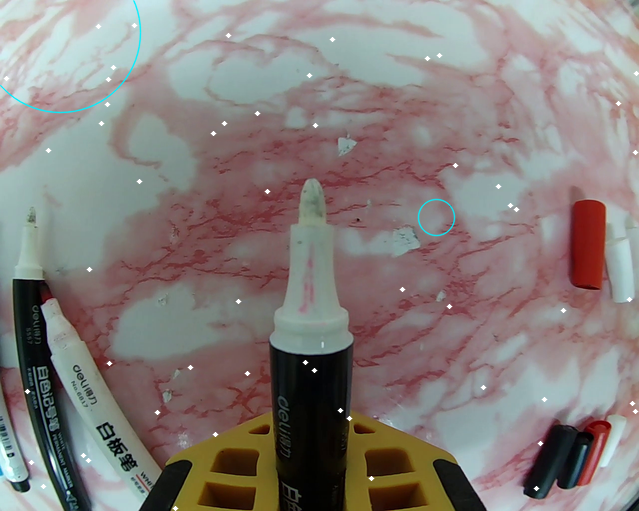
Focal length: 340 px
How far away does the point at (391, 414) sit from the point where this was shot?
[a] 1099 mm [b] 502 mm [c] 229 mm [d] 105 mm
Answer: d
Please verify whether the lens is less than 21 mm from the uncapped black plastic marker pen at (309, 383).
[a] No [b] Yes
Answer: a
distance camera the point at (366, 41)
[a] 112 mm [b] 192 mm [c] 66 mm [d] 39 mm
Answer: a
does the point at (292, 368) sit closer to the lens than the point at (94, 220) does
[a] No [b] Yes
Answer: b
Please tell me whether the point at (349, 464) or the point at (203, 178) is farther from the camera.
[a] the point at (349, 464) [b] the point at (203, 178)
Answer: b
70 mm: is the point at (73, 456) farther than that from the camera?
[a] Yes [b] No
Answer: a
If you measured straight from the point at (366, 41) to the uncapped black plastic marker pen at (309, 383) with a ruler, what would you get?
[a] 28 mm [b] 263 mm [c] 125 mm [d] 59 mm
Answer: c
